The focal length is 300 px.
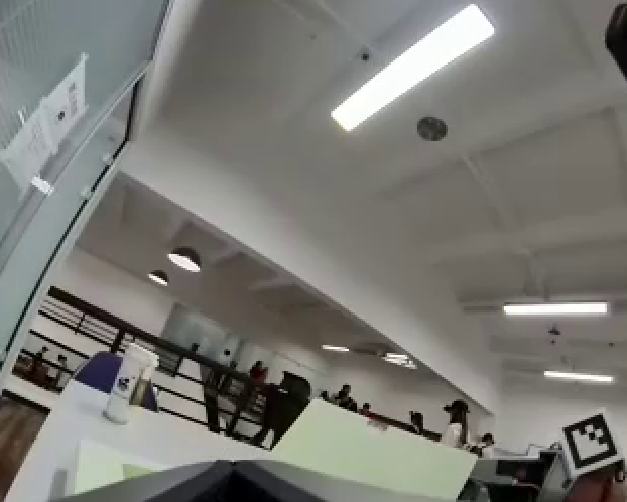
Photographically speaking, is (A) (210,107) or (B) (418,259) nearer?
(A) (210,107)

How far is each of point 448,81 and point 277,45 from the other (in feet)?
4.241

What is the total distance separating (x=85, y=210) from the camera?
184.2 centimetres

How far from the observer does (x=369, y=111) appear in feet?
6.571

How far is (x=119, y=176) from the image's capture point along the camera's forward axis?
2.248 metres

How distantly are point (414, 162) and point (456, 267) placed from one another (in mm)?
1664

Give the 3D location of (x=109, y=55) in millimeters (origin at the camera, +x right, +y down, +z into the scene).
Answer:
(-749, -853, 994)

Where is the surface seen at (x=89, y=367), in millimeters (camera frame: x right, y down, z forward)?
(-960, 495, 1018)

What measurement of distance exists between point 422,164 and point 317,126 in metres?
1.014

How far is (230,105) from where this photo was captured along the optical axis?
9.324 ft

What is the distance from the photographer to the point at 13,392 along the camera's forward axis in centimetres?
136.3

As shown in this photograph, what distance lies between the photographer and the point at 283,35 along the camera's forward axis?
2.206m

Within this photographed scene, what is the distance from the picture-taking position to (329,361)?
4814 mm

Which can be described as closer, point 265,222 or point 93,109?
point 93,109

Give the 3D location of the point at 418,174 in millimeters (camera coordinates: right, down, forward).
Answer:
(1014, -740, 3064)

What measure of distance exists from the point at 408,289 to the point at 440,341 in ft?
3.306

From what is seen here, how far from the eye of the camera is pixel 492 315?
14.679 ft

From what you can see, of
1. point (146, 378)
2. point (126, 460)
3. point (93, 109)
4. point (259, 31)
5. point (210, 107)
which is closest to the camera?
point (126, 460)

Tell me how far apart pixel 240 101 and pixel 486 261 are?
127.00 inches

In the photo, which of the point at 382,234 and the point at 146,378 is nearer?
the point at 146,378

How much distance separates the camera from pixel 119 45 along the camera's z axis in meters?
1.031

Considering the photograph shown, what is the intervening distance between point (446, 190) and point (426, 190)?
19.7 cm

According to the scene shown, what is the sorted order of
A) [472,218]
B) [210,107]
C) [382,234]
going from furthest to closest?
1. [382,234]
2. [472,218]
3. [210,107]
